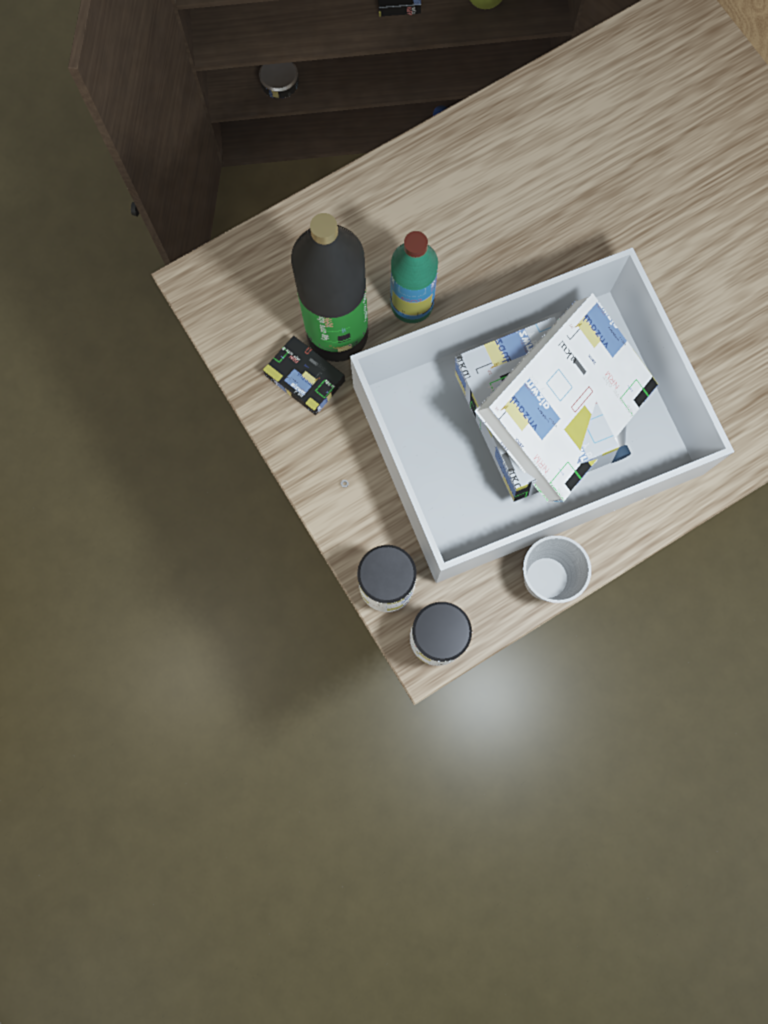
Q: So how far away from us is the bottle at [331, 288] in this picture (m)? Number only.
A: 1.1
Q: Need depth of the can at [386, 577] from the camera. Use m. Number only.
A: 1.2
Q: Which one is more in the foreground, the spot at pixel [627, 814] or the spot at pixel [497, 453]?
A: spot at pixel [497, 453]
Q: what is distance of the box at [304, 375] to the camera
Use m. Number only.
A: 1.3
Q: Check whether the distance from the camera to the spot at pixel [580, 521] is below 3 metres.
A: Yes
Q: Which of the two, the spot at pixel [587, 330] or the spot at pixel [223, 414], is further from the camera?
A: spot at pixel [223, 414]
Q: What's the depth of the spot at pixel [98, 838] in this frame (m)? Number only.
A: 2.0
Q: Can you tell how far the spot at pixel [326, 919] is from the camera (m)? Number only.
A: 2.0
